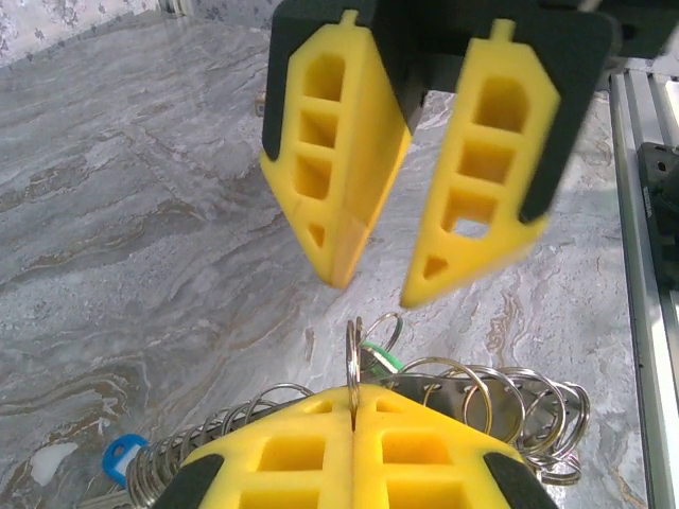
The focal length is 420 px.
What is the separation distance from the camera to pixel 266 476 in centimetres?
5.9

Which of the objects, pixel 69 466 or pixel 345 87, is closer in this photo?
pixel 345 87

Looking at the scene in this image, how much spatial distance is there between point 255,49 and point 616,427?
586 mm

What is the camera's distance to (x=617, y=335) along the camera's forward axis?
0.901ft

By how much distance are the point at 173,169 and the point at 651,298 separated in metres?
0.407

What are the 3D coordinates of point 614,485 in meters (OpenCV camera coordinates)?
(0.140, 0.119, 0.213)

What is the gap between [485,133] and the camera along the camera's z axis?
0.085 meters

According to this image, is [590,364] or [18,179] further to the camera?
[18,179]

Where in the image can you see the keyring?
(353, 355)

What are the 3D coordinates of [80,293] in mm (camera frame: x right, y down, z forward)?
(-184, 26, 287)

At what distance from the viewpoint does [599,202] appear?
370 millimetres

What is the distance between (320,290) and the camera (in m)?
0.295

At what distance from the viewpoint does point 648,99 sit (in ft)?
1.674

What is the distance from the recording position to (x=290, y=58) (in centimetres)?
10.1

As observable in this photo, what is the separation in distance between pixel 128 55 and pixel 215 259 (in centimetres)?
41.3

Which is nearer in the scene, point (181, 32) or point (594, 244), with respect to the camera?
point (594, 244)

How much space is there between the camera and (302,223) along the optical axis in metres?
0.107

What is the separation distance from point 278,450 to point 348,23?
9.0 cm
